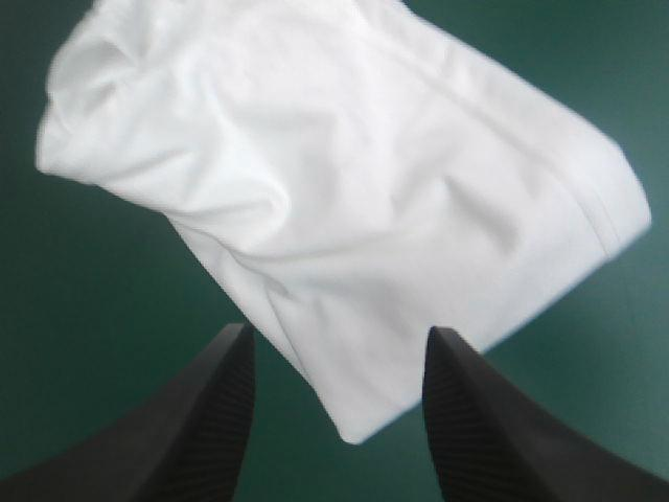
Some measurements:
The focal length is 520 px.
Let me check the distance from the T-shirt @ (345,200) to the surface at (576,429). 14.1 centimetres
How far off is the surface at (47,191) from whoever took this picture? 33.4 centimetres
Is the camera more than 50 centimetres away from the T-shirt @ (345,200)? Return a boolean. false
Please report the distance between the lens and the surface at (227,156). 26.9 centimetres
